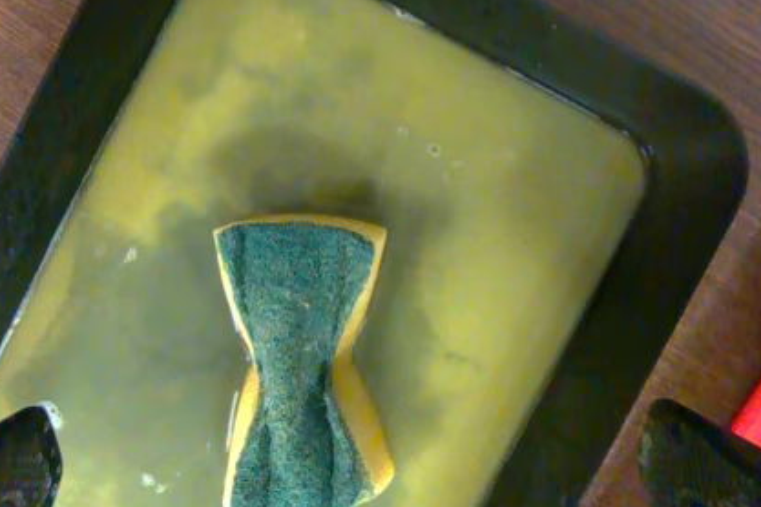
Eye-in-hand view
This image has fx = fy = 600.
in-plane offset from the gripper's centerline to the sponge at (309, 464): left by 0.013 metres, down by 0.072 metres
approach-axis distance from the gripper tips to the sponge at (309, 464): 0.059 metres
